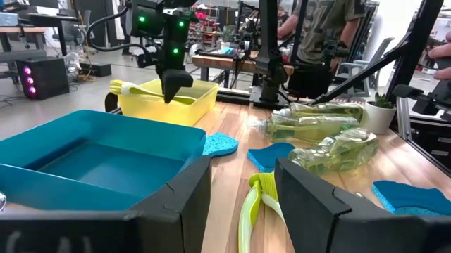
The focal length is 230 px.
Do we move right or left to line up with the sponge at (221, 144)? Answer: left
How far is the teal bin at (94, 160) laterally from where the fingertips are? Answer: 242 millimeters to the left
Operator question: is the bottle at (347, 150) to the gripper's left in this view? Answer yes or no. Answer: no
How far past the fingertips, in the pointing direction, is the teal bin? Answer: 257 millimeters
